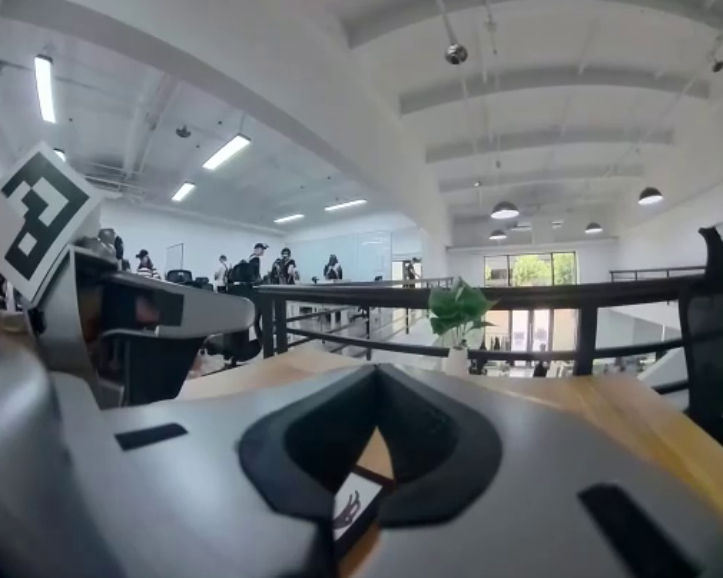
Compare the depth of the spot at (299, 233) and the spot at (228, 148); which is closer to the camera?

the spot at (228, 148)

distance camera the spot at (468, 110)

~2.44 m

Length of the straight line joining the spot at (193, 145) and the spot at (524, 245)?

~7.90 m

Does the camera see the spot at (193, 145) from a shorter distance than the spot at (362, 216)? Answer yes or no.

yes

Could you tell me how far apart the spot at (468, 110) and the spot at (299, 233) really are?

~4.98 m

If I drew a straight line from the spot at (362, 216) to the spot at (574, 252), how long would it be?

~5.95 m

